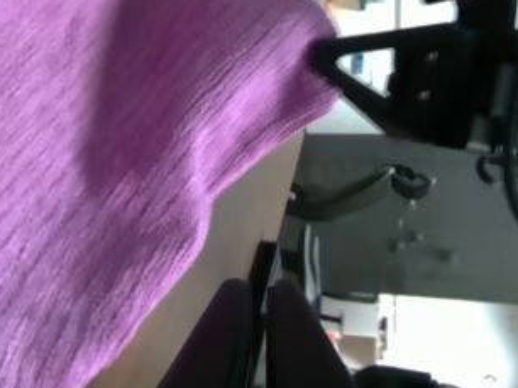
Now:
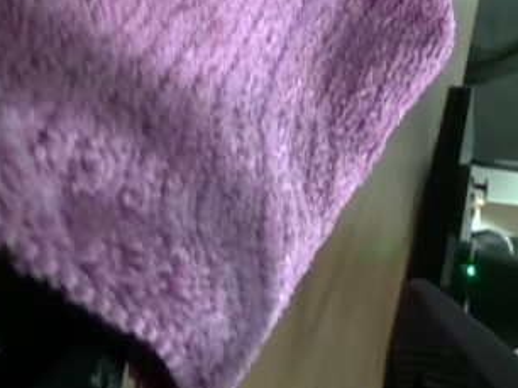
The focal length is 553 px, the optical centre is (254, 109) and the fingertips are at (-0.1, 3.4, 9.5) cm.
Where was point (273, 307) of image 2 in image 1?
out of view
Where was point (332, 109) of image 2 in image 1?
[88, 305]
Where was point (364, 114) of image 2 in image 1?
[116, 309]
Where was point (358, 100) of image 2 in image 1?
[111, 298]
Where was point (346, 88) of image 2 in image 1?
[102, 288]
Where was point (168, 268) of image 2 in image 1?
out of view
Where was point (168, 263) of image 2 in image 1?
out of view
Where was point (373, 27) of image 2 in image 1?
[136, 236]
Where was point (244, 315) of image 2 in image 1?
out of view
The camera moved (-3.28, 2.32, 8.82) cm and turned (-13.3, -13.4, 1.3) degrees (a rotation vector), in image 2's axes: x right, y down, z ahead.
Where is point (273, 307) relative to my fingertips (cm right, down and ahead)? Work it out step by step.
In image 1: out of view, so can't triangulate
Estimated depth ~ 12.5 cm
Right of the camera = (x - centre x) * depth / focal length = (273 - 254) * 12.5 / 553 = 0.4 cm
Down from the camera = (y - centre y) * depth / focal length = (307 - 109) * 12.5 / 553 = 4.5 cm
From the fingertips = (right, down, depth) - fingertips = (0.4, 4.5, 12.5) - (-0.1, 3.4, 9.5) = (0.5, 1.1, 3.0) cm
Between the fingers? no
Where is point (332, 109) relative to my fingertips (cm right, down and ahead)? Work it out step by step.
In image 1: (88, 305)
Lens distortion: small
Without the rotation = (88, 305) rotated by (13.3, 13.4, -1.3) degrees = (230, 166)
Parallax in x = 230 - 332 = -102 px
Pixels from centre = 230 - 254 = -24 px
Depth = (focal length * move right - pixels from centre * move ahead) / parallax = (553 * (-3.28) - (-24) * 8.82) / (-102) = (-1813.84 - (-211.68)) / (-102) = -1602.16 / (-102) = 15.7 cm
Right of the camera = (x - centre x) * depth / focal length = (332 - 254) * 15.7 / 553 = 2.2 cm
Down from the camera = (y - centre y) * depth / focal length = (109 - 109) * 15.7 / 553 = 0.0 cm
From the fingertips = (right, down, depth) - fingertips = (2.2, 0.0, 15.7) - (-0.1, 3.4, 9.5) = (2.3, -3.4, 6.2) cm
Between the fingers? no
